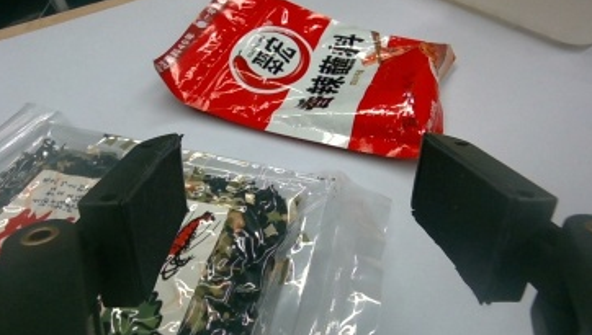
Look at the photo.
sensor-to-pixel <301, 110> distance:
25.2 cm
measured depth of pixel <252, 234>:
18.2 cm
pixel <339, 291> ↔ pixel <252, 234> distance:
5.1 cm
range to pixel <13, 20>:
165.5 cm
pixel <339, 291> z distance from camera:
17.1 cm
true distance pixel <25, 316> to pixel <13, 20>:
221.1 cm
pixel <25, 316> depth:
5.1 cm
